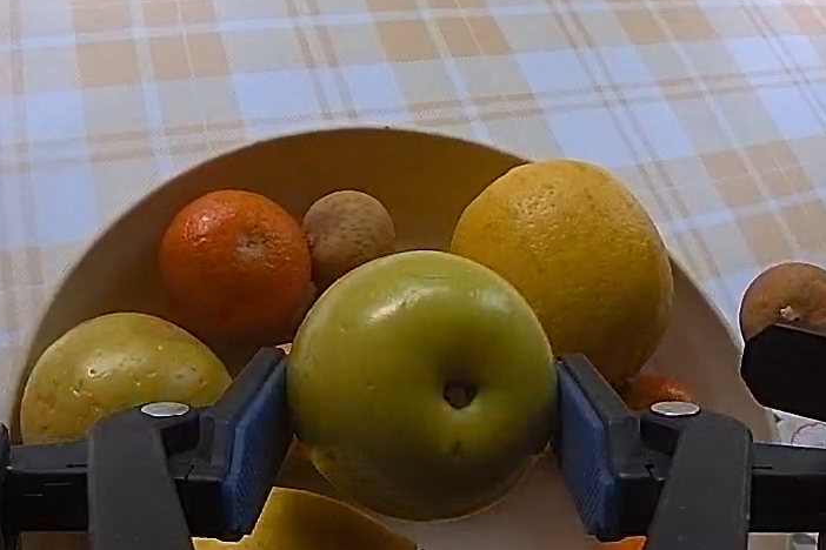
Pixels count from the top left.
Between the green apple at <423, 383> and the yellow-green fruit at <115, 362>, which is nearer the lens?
The green apple

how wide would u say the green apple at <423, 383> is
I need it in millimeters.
42 mm

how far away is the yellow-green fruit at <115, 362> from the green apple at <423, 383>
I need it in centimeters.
7.4 cm

